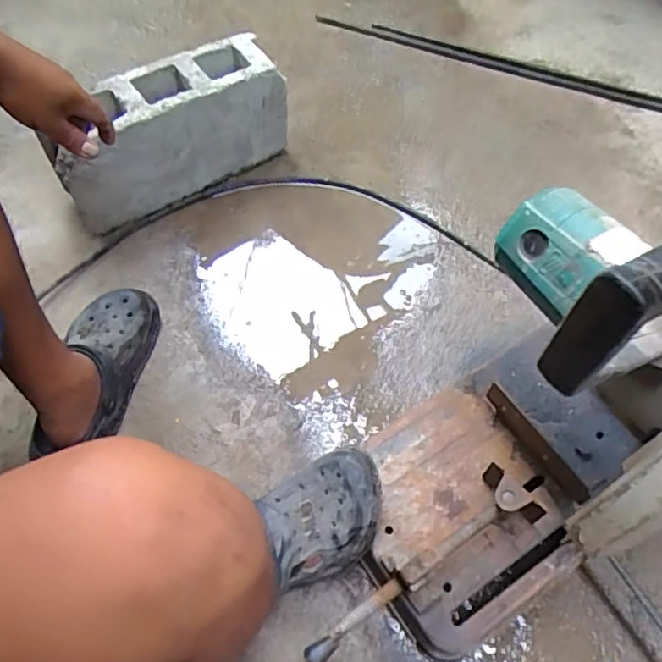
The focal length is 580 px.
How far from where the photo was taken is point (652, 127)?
1.135 m

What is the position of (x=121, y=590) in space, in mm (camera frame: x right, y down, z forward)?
(-93, 115, 257)

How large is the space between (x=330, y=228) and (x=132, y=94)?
1.253 feet

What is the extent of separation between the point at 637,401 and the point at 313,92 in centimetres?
96.7

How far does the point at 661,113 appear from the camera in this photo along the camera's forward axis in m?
1.155

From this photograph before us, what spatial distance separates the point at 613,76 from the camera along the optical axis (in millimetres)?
1222

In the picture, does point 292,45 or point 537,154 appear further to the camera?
point 292,45

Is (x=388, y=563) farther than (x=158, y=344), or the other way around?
(x=158, y=344)

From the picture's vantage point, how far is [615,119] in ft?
3.819

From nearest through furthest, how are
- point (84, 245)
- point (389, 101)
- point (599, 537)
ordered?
point (599, 537) → point (84, 245) → point (389, 101)

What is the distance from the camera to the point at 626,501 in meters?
0.365

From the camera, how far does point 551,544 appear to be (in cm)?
68.6

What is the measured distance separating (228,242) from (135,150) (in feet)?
0.681

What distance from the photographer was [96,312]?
852 millimetres

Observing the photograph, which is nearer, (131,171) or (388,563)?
(388,563)

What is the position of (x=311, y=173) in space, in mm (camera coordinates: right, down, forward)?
(-37, -303, 1116)

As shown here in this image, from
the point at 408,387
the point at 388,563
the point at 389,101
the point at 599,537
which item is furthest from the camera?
the point at 389,101

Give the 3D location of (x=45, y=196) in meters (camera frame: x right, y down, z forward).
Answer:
(-0.526, -0.247, 1.064)

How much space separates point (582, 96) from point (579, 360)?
1104 millimetres

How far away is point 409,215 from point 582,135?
0.417 meters

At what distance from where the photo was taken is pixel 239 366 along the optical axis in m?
0.876

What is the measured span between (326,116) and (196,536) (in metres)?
1.056

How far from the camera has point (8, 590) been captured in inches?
9.93
